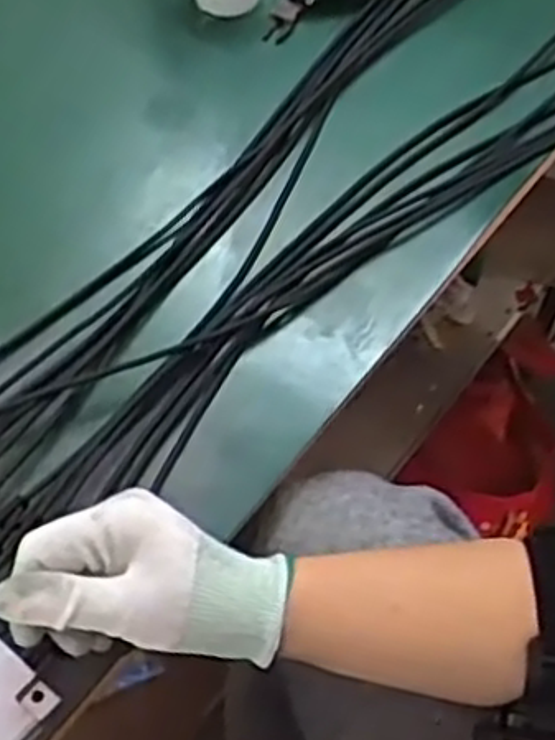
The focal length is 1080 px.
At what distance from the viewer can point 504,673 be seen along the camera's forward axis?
482 millimetres

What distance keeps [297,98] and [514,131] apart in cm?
14.3

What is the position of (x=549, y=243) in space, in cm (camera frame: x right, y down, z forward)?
(29.8, -13.8, 120.2)

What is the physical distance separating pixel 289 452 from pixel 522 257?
0.689 m

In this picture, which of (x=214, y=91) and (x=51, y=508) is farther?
(x=214, y=91)

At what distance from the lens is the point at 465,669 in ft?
1.591

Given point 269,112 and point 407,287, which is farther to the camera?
point 269,112

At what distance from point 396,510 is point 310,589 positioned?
93mm

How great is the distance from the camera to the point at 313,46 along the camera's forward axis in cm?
74.2

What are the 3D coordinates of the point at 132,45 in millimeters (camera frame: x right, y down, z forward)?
(-102, -227, 772)

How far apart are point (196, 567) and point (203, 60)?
1.270ft

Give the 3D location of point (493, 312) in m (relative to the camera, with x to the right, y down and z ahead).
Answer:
(0.227, -0.060, 1.144)

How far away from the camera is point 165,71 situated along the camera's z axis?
745mm

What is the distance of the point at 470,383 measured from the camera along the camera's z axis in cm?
112.9

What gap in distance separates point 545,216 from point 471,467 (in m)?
0.283

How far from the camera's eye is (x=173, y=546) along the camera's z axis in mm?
471

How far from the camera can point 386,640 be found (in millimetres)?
489

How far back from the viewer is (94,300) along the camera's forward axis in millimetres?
614

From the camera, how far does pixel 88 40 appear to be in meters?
0.775

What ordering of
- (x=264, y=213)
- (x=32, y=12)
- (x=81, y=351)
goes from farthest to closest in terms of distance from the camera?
(x=32, y=12) > (x=264, y=213) > (x=81, y=351)

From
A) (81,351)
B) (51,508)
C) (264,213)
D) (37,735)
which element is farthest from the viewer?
(264,213)

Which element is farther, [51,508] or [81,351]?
[81,351]

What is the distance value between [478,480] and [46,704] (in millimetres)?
726
